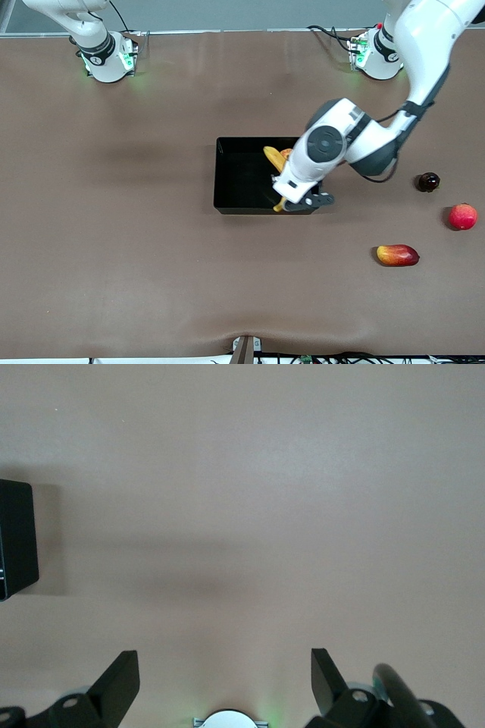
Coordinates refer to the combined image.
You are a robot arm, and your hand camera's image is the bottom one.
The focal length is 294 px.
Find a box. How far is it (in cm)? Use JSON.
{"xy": [14, 538], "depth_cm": 58.8}
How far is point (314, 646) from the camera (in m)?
0.687
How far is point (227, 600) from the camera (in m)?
0.673
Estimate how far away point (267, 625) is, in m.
0.681
